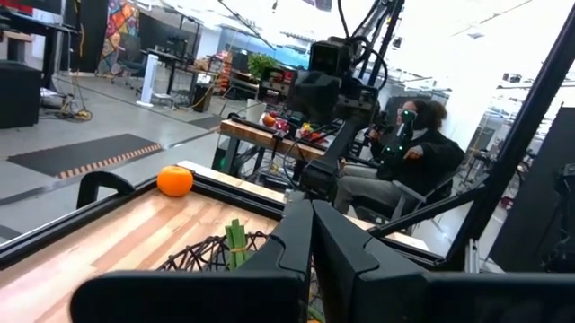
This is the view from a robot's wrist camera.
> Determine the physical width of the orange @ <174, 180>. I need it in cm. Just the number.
7.7
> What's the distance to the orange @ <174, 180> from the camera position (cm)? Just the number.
64.8
